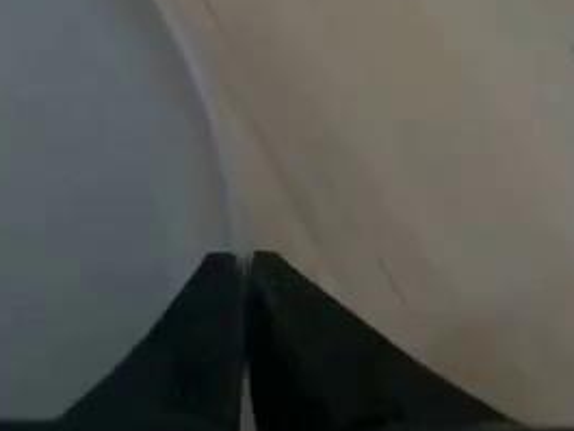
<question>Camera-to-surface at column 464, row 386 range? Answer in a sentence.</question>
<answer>Looking through the camera, the surface at column 464, row 386 is about 12.9 cm away.</answer>
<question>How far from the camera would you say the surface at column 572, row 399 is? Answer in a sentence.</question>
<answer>The estimated depth of the surface at column 572, row 399 from the camera is 13.1 cm.</answer>
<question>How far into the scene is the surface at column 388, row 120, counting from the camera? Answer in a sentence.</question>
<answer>In camera coordinates, the surface at column 388, row 120 has a depth of 13.3 cm.</answer>
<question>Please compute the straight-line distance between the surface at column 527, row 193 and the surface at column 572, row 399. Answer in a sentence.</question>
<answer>The Euclidean distance from the surface at column 527, row 193 to the surface at column 572, row 399 measures 3.7 cm.</answer>
